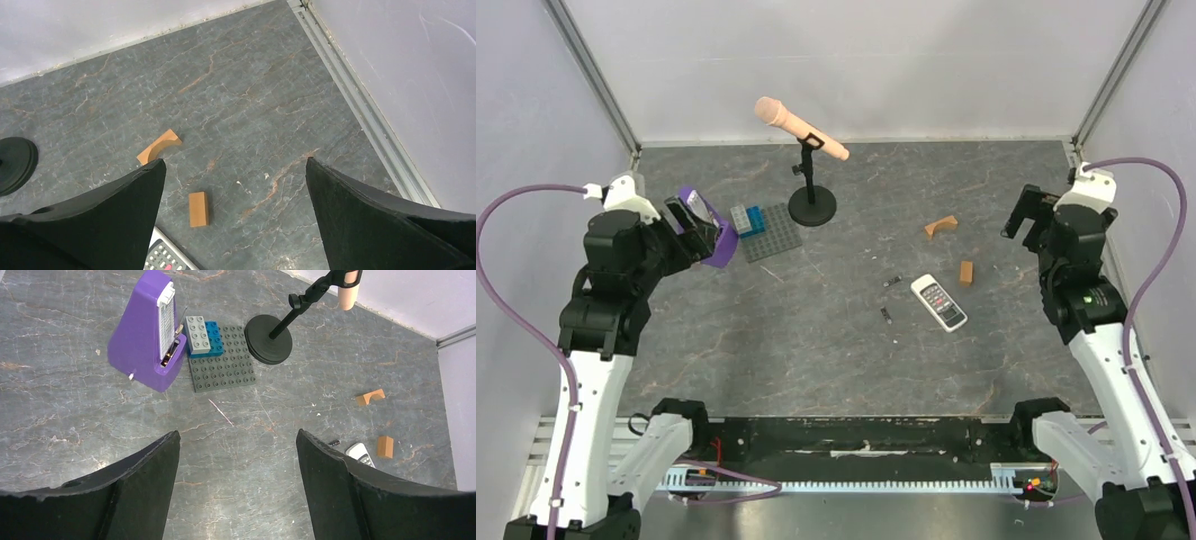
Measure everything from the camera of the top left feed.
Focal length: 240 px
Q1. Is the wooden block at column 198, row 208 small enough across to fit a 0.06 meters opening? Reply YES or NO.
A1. YES

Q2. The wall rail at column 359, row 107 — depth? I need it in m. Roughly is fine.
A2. 0.43 meters

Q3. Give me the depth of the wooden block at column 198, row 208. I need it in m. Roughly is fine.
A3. 0.37 meters

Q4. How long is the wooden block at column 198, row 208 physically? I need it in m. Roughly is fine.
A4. 0.05 meters

